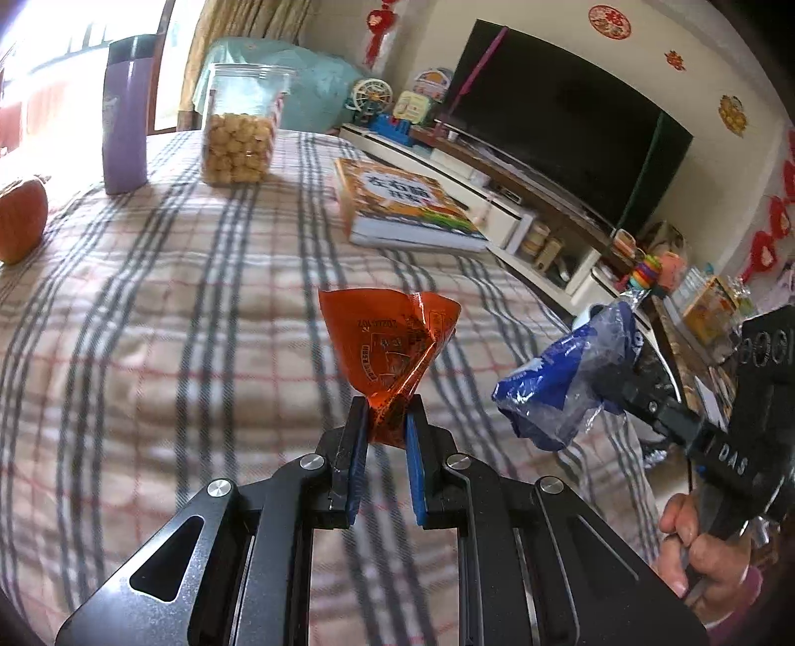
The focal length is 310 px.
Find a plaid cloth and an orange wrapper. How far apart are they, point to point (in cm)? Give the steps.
Plaid cloth: pixel (169, 355), depth ~ 14.3 cm
Orange wrapper: pixel (387, 335), depth ~ 11.3 cm
Offset across the image ~ 12.3 cm
Depth offset = 14.3 - 11.3 = 3.0 cm
Straight-line distance = sqrt(offset across the image**2 + depth offset**2) = sqrt(12.3**2 + 3.0**2) = 12.7 cm
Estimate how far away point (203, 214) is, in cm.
24.7
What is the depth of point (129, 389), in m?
0.118
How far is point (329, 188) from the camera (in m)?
0.354
